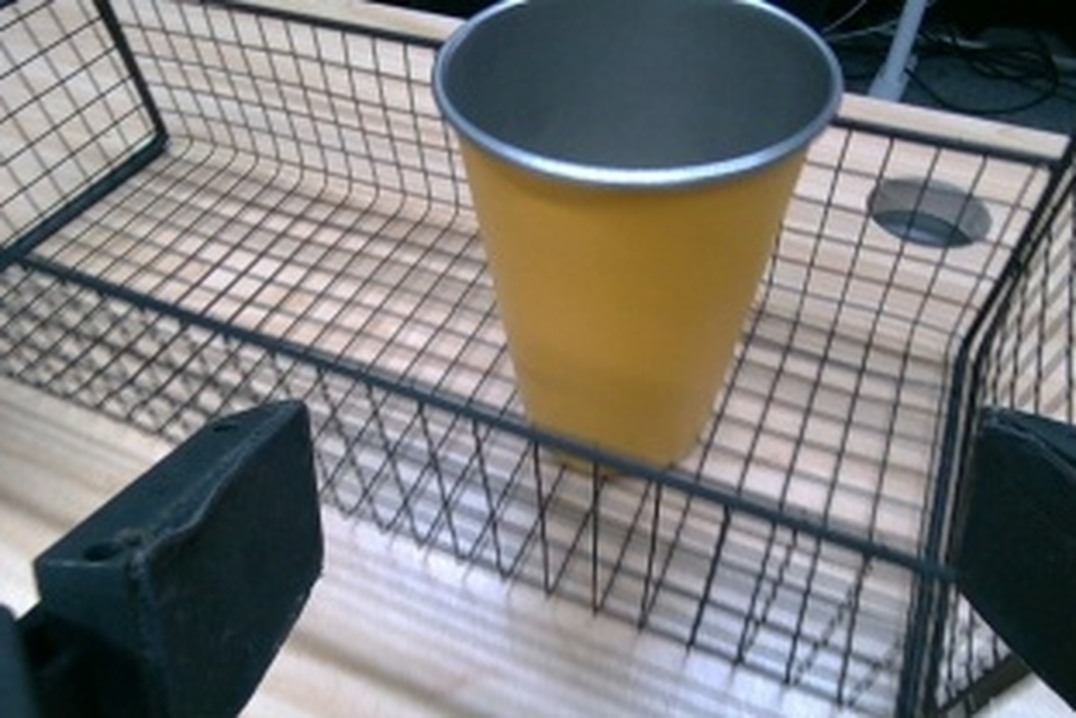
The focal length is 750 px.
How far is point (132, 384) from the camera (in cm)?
26.0
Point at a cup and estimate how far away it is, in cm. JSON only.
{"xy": [636, 112], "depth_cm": 20.4}
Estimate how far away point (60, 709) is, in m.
0.058
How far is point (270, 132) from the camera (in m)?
0.359
